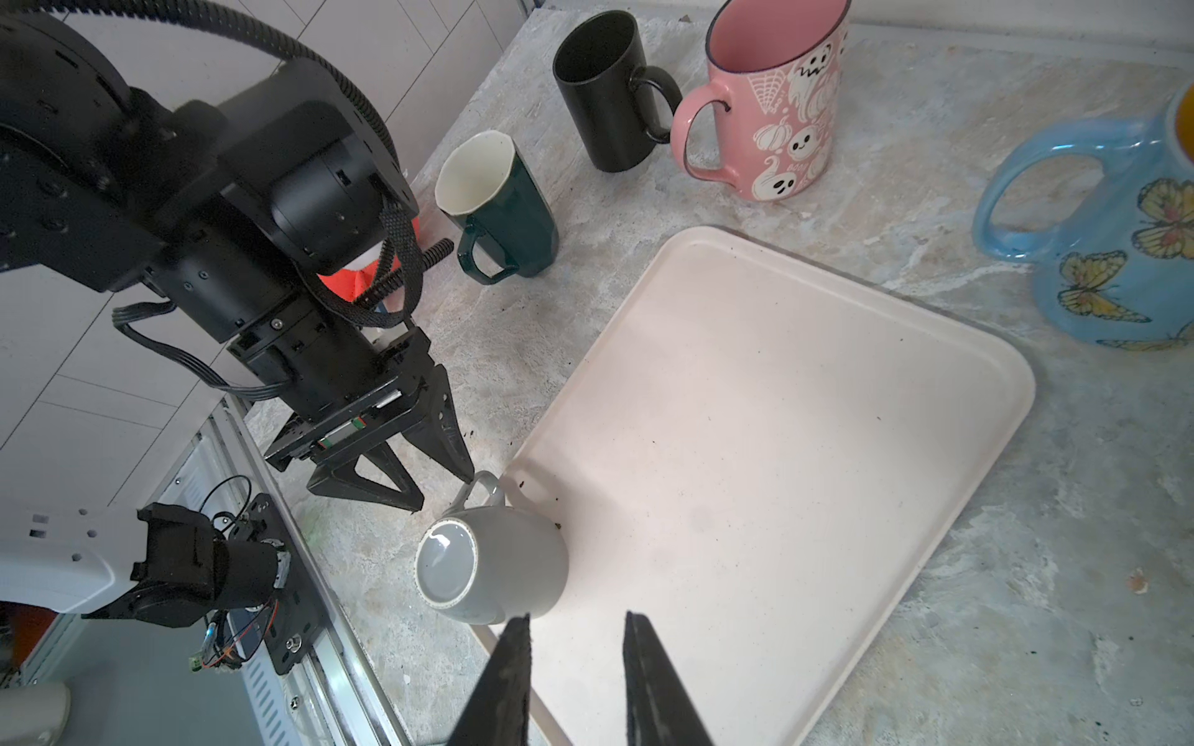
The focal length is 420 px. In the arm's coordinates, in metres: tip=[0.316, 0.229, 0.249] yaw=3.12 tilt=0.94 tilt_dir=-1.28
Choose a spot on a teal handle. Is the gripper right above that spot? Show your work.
Teal handle: pixel (474, 231)
Going straight down, the gripper lands at: (711, 607)
Offset right in the image ≈ -0.159 m
Offset up in the image ≈ 0.282 m
Image right, in the arm's axes = (cos(yaw), sin(yaw)) = (cos(3.12), sin(3.12)) = (-1.000, 0.022)
Image up, in the arm's axes = (-sin(yaw), cos(yaw)) = (-0.022, -1.000)
Move = offset right × image right + offset up × image up = -0.159 × (-1.000, 0.022) + 0.282 × (-0.022, -1.000) = (0.153, -0.285) m
Target = tip + move = (0.316, 0.229) + (0.153, -0.285) = (0.469, -0.056) m
Distance to move = √(0.153² + (-0.285)²) = 0.323 m
Lined up (within 0.02 m)? 0.323 ≥ 0.02, so no
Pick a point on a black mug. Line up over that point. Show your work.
Black mug: pixel (607, 81)
Going straight down, the gripper lands at: (711, 607)
Offset right in the image ≈ -0.032 m
Offset up in the image ≈ 0.397 m
Image right, in the arm's axes = (cos(yaw), sin(yaw)) = (cos(3.12), sin(3.12)) = (-1.000, 0.022)
Image up, in the arm's axes = (-sin(yaw), cos(yaw)) = (-0.022, -1.000)
Move = offset right × image right + offset up × image up = -0.032 × (-1.000, 0.022) + 0.397 × (-0.022, -1.000) = (0.023, -0.398) m
Target = tip + move = (0.316, 0.229) + (0.023, -0.398) = (0.339, -0.169) m
Distance to move = √(0.023² + (-0.398)²) = 0.399 m
Already lined up (within 0.02 m)? 0.399 ≥ 0.02, so no
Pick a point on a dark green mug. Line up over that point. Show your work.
Dark green mug: pixel (487, 190)
Going straight down, the gripper lands at: (711, 607)
Offset right in the image ≈ -0.150 m
Offset up in the image ≈ 0.325 m
Image right, in the arm's axes = (cos(yaw), sin(yaw)) = (cos(3.12), sin(3.12)) = (-1.000, 0.022)
Image up, in the arm's axes = (-sin(yaw), cos(yaw)) = (-0.022, -1.000)
Move = offset right × image right + offset up × image up = -0.150 × (-1.000, 0.022) + 0.325 × (-0.022, -1.000) = (0.143, -0.328) m
Target = tip + move = (0.316, 0.229) + (0.143, -0.328) = (0.459, -0.099) m
Distance to move = √(0.143² + (-0.328)²) = 0.358 m
Already lined up (within 0.02 m)? 0.358 ≥ 0.02, so no
